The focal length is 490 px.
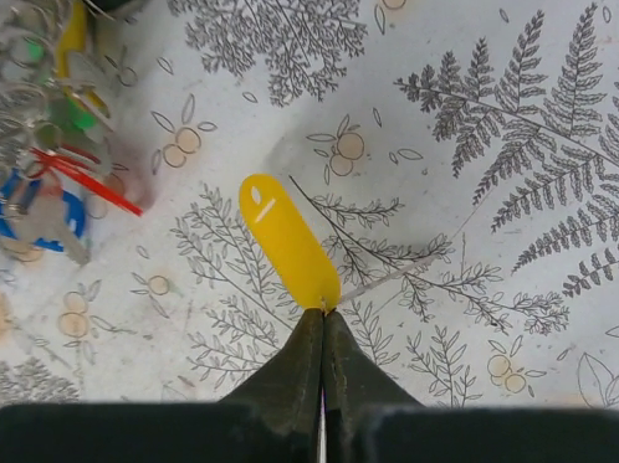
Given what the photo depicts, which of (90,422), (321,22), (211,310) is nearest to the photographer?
(90,422)

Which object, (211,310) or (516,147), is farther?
(211,310)

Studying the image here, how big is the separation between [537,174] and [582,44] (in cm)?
4.6

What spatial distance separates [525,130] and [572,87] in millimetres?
21

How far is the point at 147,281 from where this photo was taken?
19.6cm

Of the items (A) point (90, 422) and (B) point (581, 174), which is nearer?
(A) point (90, 422)

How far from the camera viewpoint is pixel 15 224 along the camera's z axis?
151mm

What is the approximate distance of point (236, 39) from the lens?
17.8 centimetres

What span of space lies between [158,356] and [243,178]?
0.083m

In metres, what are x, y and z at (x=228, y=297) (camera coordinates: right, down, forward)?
(-0.032, 0.026, 0.194)

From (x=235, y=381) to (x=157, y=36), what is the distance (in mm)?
136

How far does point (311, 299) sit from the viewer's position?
0.150 metres

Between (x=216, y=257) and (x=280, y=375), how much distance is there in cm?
10.6

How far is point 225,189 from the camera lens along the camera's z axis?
18.7cm

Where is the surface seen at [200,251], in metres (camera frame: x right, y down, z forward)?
(-0.042, 0.008, 0.192)

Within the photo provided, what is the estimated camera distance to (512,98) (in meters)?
0.173

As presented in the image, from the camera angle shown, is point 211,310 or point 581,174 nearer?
point 581,174

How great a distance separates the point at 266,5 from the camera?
0.574 feet

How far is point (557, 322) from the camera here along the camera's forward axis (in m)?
0.184

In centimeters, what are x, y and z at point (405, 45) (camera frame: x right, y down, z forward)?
(3.4, -6.5, 17.3)

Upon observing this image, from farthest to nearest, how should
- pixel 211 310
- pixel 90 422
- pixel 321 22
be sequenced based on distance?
pixel 211 310
pixel 321 22
pixel 90 422

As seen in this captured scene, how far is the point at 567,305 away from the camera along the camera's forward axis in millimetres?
183

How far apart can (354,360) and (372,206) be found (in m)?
0.092
